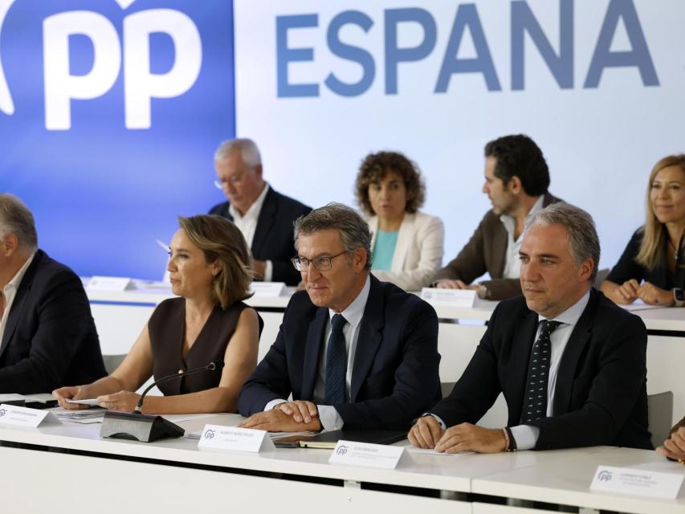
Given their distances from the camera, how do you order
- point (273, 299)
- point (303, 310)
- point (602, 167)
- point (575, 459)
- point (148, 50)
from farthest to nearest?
point (148, 50)
point (602, 167)
point (273, 299)
point (303, 310)
point (575, 459)

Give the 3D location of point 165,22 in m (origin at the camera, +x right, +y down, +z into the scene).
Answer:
(-1.33, -1.76, 15.00)

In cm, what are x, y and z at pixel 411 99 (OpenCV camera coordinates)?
(47, -108, 1371)

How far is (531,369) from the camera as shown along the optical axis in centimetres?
531

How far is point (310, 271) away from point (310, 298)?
219mm

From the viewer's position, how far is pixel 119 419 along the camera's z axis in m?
5.15

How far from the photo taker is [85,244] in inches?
623

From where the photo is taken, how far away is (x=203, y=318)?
6819 mm

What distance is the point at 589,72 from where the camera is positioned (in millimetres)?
12670

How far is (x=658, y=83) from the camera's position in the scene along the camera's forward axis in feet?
40.5

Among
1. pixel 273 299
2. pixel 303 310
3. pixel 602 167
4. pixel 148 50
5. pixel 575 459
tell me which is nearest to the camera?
pixel 575 459

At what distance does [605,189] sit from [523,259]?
24.9 ft

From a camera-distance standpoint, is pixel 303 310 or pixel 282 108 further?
pixel 282 108

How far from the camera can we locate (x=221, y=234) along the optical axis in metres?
6.79

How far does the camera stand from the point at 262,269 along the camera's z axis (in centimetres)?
1083

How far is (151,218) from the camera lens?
15.4m

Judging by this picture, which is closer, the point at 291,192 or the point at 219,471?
the point at 219,471

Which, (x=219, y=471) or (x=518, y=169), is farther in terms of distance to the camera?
(x=518, y=169)

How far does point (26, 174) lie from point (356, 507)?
12116 millimetres

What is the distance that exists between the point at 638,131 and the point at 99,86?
15.7ft

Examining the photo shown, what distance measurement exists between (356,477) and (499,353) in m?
1.19

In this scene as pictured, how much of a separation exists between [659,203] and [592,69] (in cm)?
370

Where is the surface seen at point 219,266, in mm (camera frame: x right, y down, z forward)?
(-415, 31, 6747)
